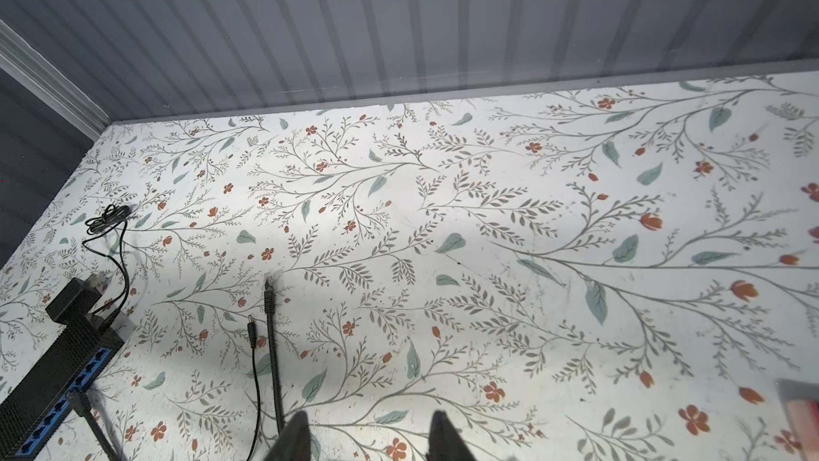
**To grab the switch seen at (53, 383) from the side while staying clear of the plug seen at (251, 323), approach from its left or right side, camera's view?**
Left.

**If the picture were rotated 90 degrees to the left, would the plug seen at (251, 323) sit below or above the switch seen at (53, 383)?**
Above.

